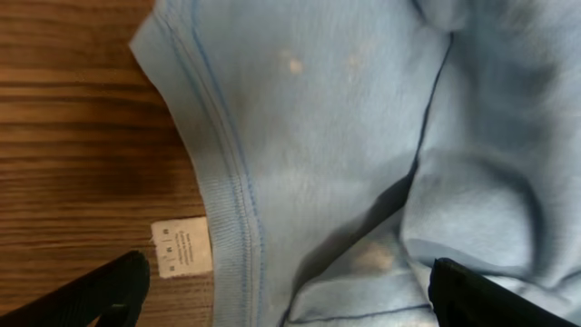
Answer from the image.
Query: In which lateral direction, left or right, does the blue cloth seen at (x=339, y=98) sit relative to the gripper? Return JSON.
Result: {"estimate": "right"}
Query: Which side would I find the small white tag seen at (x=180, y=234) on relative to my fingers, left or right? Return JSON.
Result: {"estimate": "left"}
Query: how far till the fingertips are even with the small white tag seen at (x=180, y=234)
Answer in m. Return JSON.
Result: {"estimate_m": 0.029}
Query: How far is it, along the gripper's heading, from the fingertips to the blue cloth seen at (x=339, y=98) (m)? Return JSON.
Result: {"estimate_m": 0.050}
